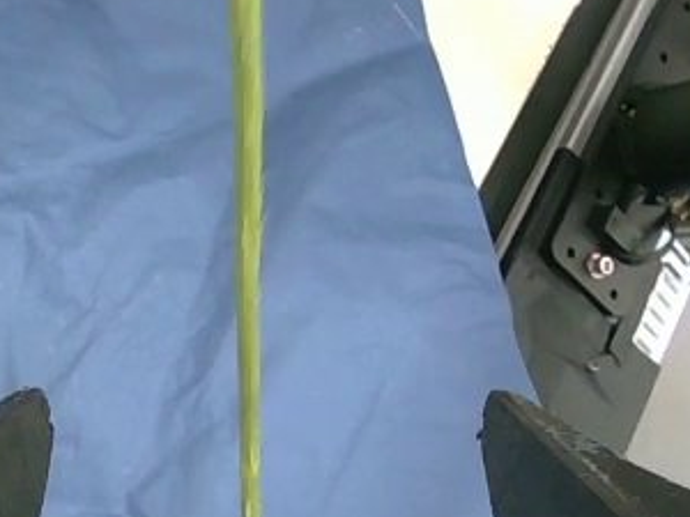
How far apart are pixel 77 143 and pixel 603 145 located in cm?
29.8

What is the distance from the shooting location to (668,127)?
0.497m

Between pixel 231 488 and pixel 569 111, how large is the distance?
0.283 m

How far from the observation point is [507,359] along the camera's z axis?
0.474 meters

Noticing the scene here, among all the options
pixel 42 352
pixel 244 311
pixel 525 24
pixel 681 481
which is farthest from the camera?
pixel 681 481

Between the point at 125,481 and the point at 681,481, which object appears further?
the point at 681,481

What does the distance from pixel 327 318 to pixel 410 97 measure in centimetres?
11.6

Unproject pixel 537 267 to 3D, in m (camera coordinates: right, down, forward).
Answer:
(0.102, 0.005, 0.495)

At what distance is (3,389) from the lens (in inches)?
13.29

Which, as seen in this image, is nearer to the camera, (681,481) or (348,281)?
(348,281)

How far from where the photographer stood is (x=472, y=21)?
1.577 feet

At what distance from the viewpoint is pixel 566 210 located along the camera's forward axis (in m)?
0.501

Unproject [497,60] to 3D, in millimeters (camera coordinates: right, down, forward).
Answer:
(80, -104, 490)

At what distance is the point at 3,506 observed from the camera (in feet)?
0.391

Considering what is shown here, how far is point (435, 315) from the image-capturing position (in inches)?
17.71

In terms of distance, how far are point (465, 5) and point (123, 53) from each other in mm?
193

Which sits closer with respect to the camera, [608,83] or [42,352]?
[42,352]

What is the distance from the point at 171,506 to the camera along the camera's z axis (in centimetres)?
37.0

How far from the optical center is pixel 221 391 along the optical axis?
1.266 ft

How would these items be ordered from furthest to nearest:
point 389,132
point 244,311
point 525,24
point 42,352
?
point 525,24 → point 389,132 → point 244,311 → point 42,352

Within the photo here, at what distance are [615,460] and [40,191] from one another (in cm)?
28.7

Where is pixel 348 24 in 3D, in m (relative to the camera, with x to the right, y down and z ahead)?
(0.001, -0.109, 0.429)
